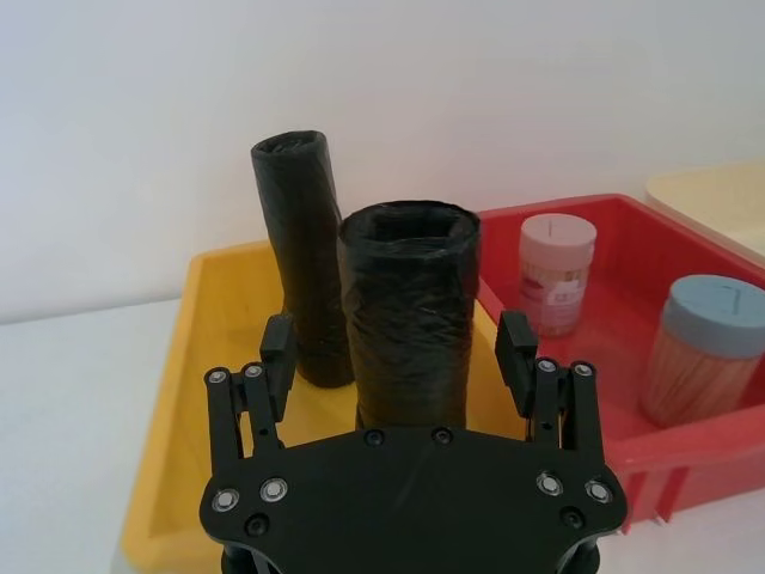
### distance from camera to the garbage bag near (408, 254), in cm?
13.0 cm

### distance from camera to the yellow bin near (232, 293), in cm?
35.6 cm

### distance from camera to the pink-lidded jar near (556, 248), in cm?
30.9 cm

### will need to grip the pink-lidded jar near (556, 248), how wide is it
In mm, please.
45 mm

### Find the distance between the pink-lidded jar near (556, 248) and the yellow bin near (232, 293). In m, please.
0.235 m

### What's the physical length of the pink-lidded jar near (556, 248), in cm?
8.8 cm

